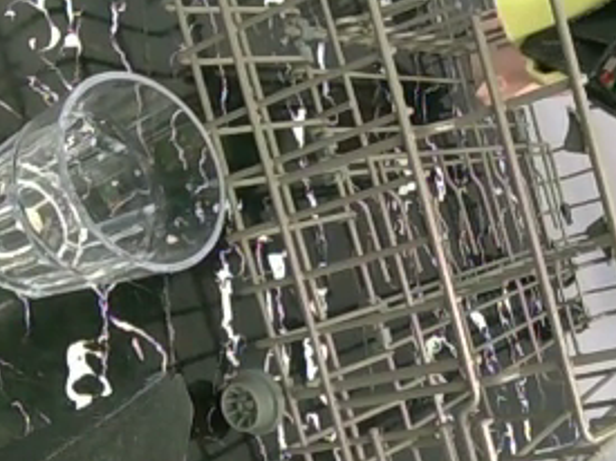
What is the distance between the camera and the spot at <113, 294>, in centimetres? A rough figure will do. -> Approximately 45 cm.
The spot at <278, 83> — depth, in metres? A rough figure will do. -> 0.60 m or so.
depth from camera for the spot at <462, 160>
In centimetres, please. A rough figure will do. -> Depth: 77 cm.
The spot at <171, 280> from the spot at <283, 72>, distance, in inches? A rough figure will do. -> Approximately 8 in.
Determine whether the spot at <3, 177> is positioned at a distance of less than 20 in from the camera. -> Yes.
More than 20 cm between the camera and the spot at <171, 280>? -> Yes.
